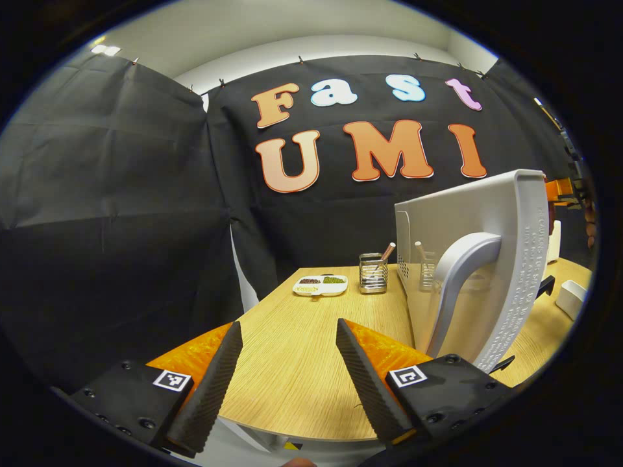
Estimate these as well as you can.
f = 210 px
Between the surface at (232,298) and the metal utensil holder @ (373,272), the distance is 755 millimeters.
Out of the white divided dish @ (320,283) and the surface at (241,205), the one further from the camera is the surface at (241,205).
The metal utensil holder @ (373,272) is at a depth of 570 millimeters.
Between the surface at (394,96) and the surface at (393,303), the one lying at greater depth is the surface at (394,96).
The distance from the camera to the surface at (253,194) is 993 millimeters.
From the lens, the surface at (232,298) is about 971 millimeters away.
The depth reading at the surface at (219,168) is 970 millimeters.
